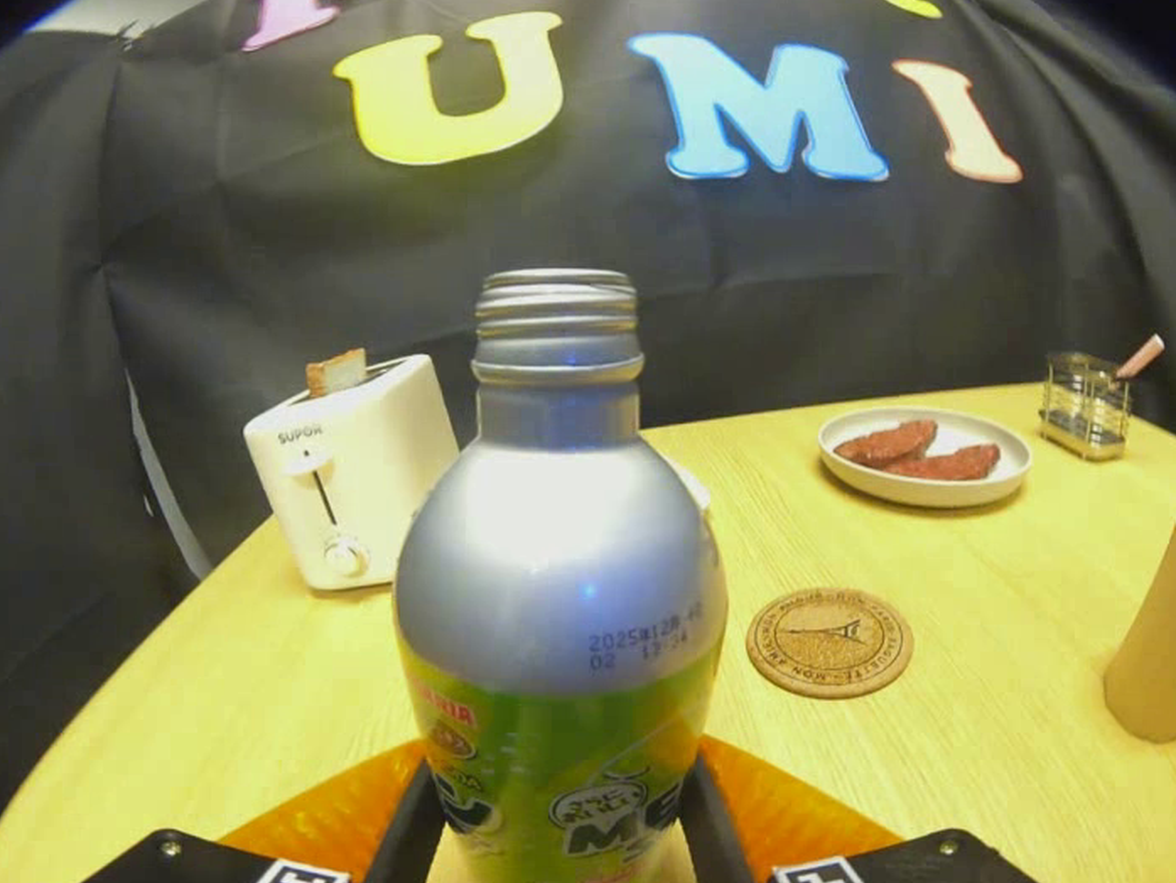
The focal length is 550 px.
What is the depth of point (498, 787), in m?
0.095
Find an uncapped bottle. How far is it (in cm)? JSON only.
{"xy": [559, 605], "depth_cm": 8.0}
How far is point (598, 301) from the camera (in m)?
0.079
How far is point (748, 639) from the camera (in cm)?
26.8
